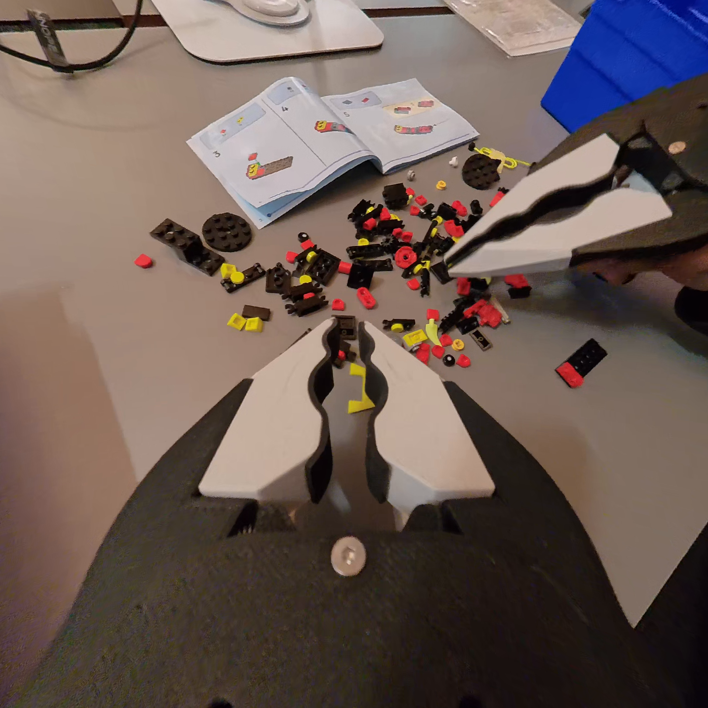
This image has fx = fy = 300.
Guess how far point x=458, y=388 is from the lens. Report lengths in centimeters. 9.3 centimeters
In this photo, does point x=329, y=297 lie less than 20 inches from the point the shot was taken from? yes
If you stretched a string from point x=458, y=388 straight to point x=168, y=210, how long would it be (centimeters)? 22.6 centimeters
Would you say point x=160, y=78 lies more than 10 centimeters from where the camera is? yes
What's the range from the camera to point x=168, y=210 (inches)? 8.1 inches
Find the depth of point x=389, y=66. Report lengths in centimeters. 33.1 centimeters
